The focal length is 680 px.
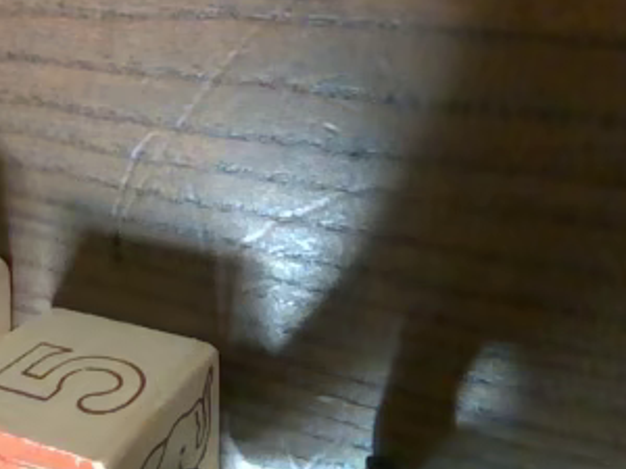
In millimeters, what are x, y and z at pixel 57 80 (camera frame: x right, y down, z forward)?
(-36, -21, 93)

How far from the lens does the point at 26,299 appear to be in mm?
107

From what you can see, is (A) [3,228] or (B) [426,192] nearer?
(B) [426,192]

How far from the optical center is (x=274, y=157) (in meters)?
0.087

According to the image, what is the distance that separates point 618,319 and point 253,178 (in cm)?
4.8

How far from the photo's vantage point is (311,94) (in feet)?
0.275

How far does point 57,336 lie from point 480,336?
0.193 ft

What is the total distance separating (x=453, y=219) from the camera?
83 millimetres

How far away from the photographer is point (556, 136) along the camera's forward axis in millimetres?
77

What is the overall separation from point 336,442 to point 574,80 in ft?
0.188

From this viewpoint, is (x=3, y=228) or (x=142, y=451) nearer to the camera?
(x=142, y=451)

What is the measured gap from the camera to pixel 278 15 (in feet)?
0.269

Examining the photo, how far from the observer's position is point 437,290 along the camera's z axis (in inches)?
3.41

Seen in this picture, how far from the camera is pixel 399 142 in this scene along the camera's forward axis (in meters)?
0.082

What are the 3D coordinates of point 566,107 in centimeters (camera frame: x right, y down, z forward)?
(2.7, -1.4, 7.6)

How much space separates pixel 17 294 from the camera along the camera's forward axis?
107mm

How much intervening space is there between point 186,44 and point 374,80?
2.4 centimetres

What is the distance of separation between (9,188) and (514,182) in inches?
2.85

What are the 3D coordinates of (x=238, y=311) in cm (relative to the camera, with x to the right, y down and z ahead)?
(-1.1, 1.1, 9.6)

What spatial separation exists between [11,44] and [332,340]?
6.1 centimetres
